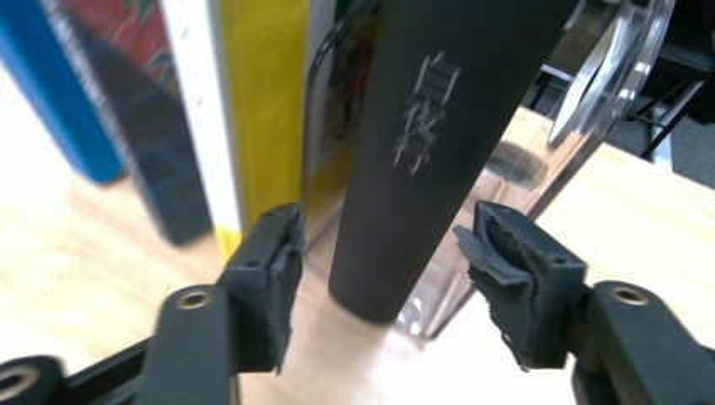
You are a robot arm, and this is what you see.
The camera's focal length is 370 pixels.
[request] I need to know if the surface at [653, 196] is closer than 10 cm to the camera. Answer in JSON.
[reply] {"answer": false}
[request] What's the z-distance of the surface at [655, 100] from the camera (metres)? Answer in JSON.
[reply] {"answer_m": 1.552}
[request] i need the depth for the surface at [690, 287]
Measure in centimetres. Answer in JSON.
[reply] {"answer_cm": 22.7}
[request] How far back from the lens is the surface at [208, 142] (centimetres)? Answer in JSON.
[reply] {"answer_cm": 12.3}
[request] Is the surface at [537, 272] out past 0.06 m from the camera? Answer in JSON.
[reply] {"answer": true}
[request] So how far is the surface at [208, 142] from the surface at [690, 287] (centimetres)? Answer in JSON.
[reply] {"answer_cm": 28.7}
